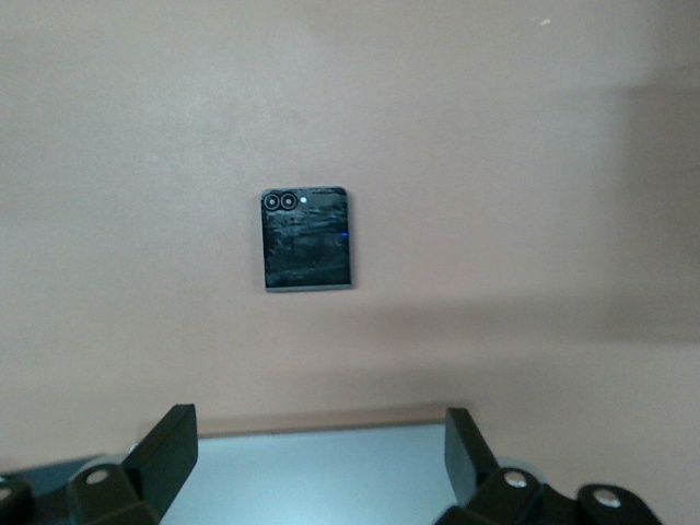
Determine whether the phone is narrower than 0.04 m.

No.

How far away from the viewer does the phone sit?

I'd estimate 0.351 m.

